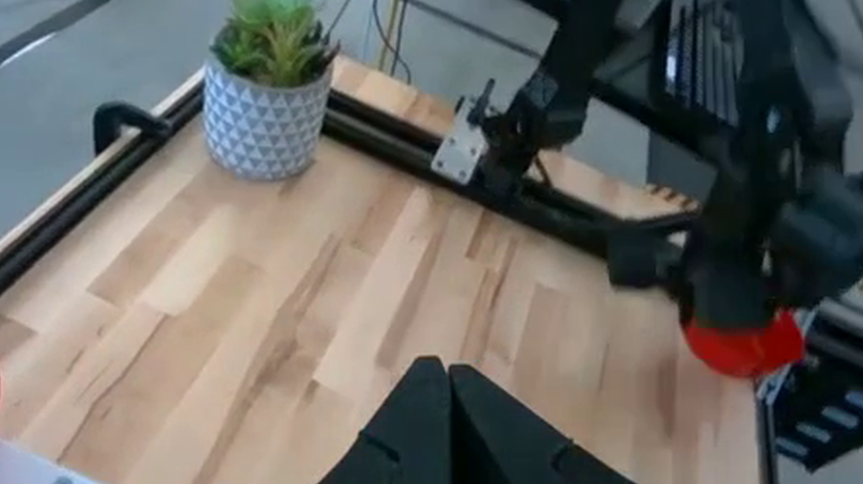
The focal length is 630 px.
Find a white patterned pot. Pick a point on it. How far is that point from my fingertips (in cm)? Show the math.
Where the fingertips would meet: at (454, 389), depth ≈ 11.0 cm
White patterned pot: at (262, 120), depth ≈ 64.8 cm
Forward = object depth - fingertip depth = 64.8 - 11.0 = 53.8 cm
Right of the fingertips ≈ -14.7 cm
Down from the fingertips ≈ -18.2 cm
Straight-line distance = sqrt(forward^2 + right^2 + down^2) = sqrt(53.8^2 + (-14.7)^2 + (-18.2)^2) = 58.7 cm
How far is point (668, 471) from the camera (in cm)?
60.9
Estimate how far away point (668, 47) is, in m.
1.21
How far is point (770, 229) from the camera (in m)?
0.49
